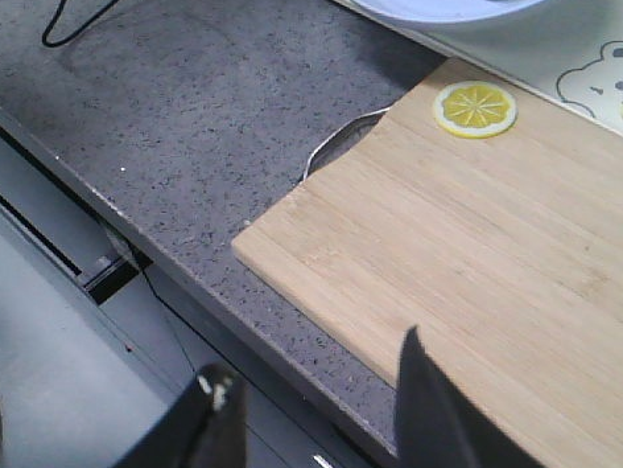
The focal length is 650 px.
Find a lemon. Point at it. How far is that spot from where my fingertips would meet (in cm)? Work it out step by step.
Where the fingertips would meet: at (320, 407), depth ≈ 11.7 cm
Lemon: at (473, 109), depth ≈ 46.7 cm
Ahead = object depth − fingertip depth = 46.7 − 11.7 = 35.0 cm
Right of the fingertips ≈ 11.9 cm
Down from the fingertips ≈ -11.8 cm
Distance = √(ahead² + right² + down²) = √(35.0² + 11.9² + (-11.8)²) = 38.8 cm
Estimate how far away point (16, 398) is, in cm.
126.5
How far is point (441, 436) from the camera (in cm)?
8.5
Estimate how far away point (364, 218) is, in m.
0.420
